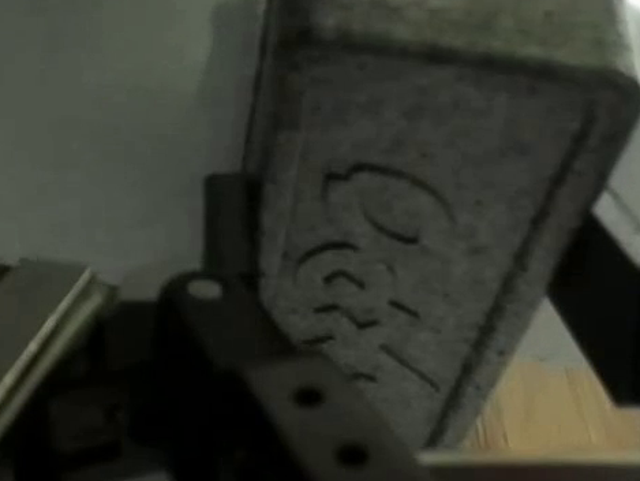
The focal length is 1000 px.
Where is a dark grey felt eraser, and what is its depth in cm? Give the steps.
Pixel: (448, 73)
Endpoints: (245, 164), (583, 215)
Size in pixels = √((583 - 245)² + (215 - 164)²) = 342 px
Actual size ≈ 4.8 cm
Distance from the camera = focal length · actual size / size in pixels = 1000 · 4.8 / 342 = 14.0 cm
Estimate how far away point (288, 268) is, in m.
0.155
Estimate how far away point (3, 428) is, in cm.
9.6
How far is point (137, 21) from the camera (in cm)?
20.6
